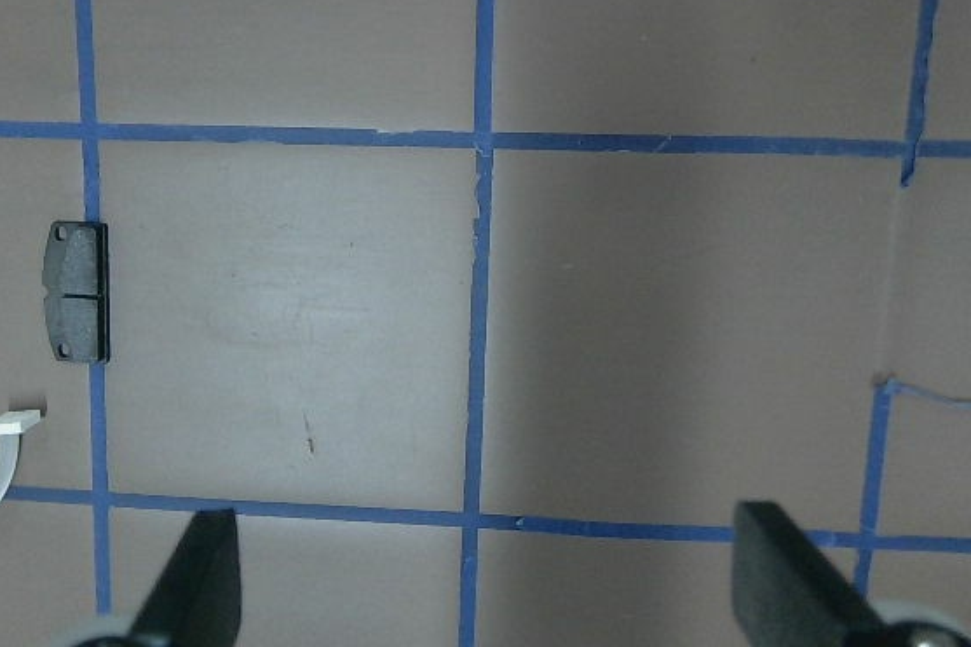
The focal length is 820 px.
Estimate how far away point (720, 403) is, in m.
0.50
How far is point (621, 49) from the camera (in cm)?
45.8
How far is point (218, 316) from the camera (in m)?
0.50
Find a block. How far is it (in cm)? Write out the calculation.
Location: (75, 293)
Edges: (75, 222), (75, 361)
Span in pixels = 361 - 222 = 139 px
Actual span: about 8.8 cm
Depth = focal length * actual span / span in pixels = 820 * 8.8 / 139 = 51.9 cm
